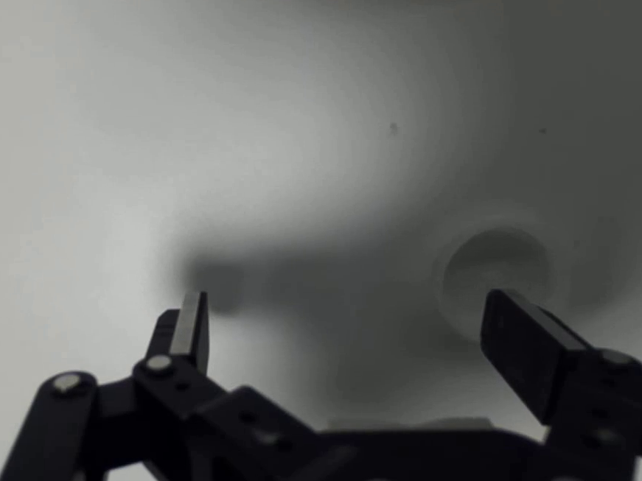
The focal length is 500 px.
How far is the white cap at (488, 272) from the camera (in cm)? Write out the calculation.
Real size ~ 4.2 cm
Endpoints: (435, 292), (561, 246)
Size in pixels = sqrt((561 - 435)**2 + (292 - 246)**2) = 134 px
Depth = focal length * real size / size in pixels = 500 * 4.2 / 134 = 15.7 cm
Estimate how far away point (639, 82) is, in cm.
15.0
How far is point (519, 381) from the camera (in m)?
0.140
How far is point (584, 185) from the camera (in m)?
0.158
